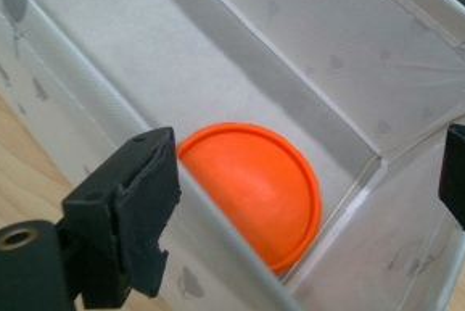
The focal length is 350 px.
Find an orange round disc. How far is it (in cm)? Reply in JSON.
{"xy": [250, 168], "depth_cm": 33.3}
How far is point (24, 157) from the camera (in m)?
0.29
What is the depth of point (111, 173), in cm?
7.2
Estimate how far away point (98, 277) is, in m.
0.07
